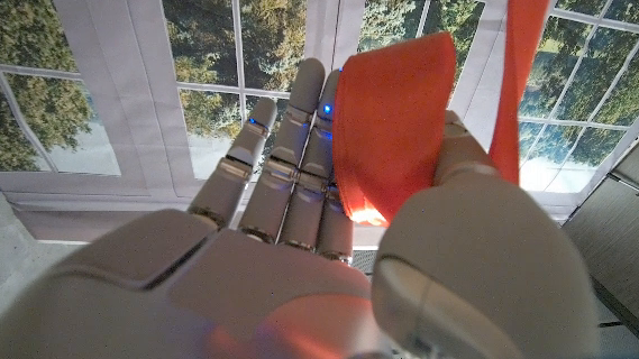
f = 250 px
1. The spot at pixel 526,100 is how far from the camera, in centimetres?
56.7 centimetres from the camera.
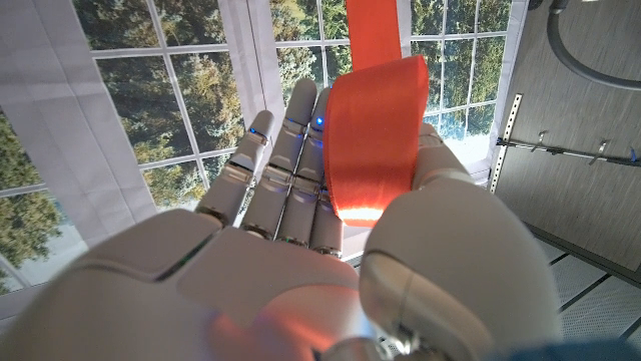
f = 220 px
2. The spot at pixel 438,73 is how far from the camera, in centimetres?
69.4 centimetres from the camera.
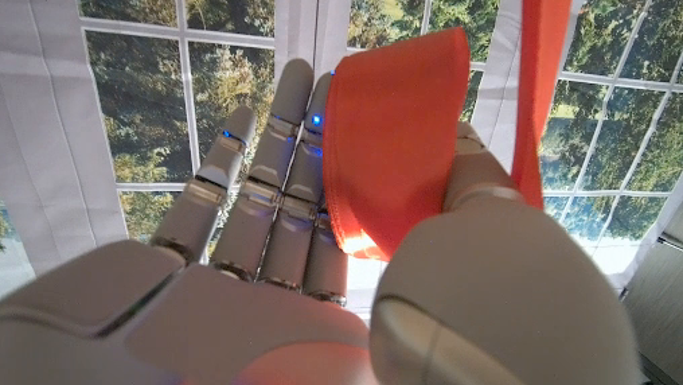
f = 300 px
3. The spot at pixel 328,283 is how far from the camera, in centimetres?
10.8 centimetres from the camera.
